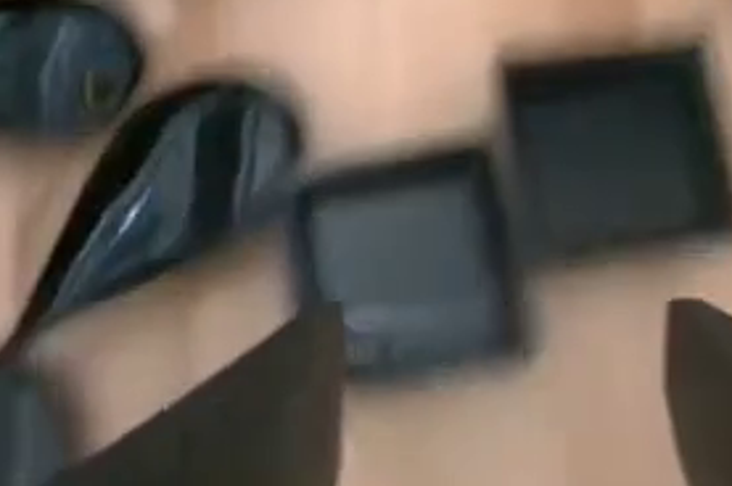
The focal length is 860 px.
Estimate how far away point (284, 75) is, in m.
0.254
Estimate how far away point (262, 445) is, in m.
0.069
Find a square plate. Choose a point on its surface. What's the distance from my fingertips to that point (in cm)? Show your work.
Where the fingertips would meet: at (515, 335), depth ≈ 10.9 cm
Square plate: at (400, 225), depth ≈ 23.4 cm
Ahead = object depth - fingertip depth = 23.4 - 10.9 = 12.5 cm
Right of the fingertips ≈ -1.9 cm
Down from the fingertips ≈ -0.9 cm
Straight-line distance = sqrt(ahead^2 + right^2 + down^2) = sqrt(12.5^2 + (-1.9)^2 + (-0.9)^2) = 12.7 cm
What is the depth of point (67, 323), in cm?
23.1
